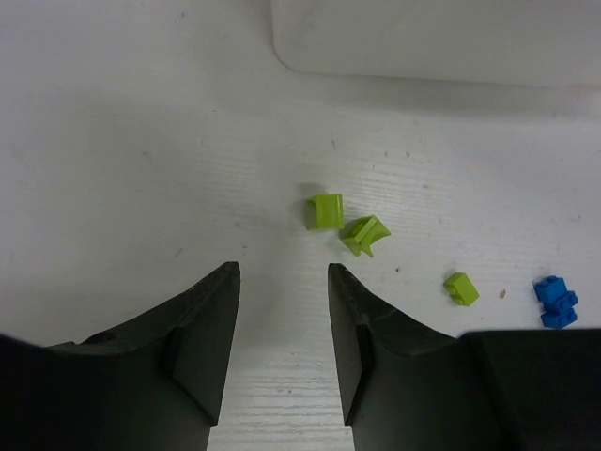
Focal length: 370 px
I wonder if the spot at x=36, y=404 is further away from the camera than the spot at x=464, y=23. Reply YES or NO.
NO
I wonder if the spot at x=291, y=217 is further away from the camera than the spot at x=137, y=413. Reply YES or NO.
YES
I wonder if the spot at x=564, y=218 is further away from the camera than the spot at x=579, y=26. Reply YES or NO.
YES
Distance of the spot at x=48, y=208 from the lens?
The image puts the spot at x=48, y=208 at a depth of 5.9 inches.
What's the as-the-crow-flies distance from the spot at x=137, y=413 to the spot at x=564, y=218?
The actual distance between the spot at x=137, y=413 and the spot at x=564, y=218 is close to 10.2 inches.
